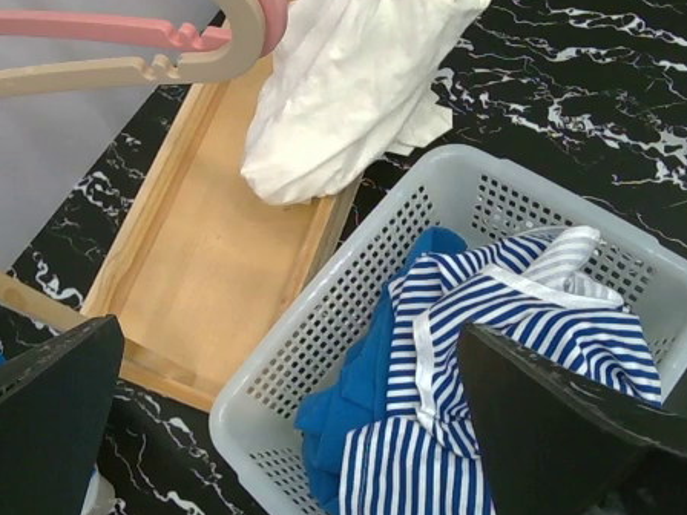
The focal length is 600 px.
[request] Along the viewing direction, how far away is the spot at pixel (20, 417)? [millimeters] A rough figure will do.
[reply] approx. 91 mm
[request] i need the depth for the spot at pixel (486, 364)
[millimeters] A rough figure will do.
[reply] approx. 133 mm
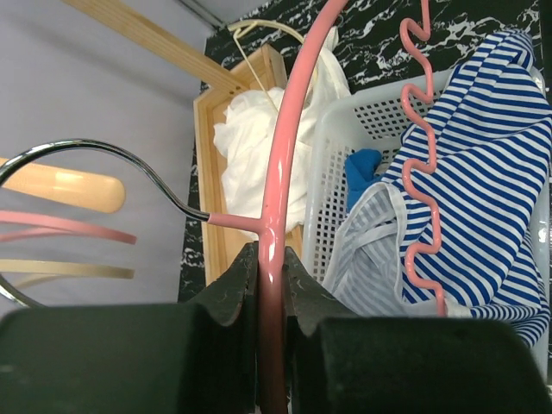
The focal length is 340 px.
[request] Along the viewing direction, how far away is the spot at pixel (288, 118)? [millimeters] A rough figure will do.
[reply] approx. 130 mm
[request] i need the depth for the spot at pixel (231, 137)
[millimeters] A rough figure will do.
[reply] approx. 612 mm
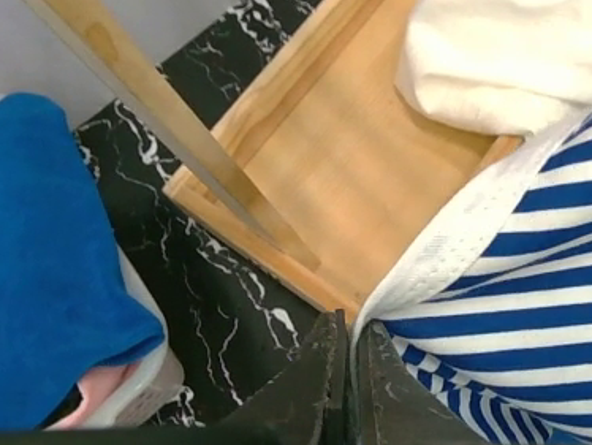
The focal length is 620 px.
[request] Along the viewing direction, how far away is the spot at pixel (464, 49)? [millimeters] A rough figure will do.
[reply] approx. 469 mm
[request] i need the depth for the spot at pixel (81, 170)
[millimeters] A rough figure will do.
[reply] approx. 495 mm
